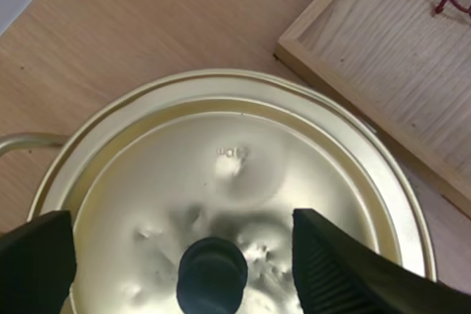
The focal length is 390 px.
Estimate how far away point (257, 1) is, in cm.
24.6
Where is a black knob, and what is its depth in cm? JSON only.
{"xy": [211, 279], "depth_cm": 13.2}
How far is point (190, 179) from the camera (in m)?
0.167
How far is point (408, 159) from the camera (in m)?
0.217
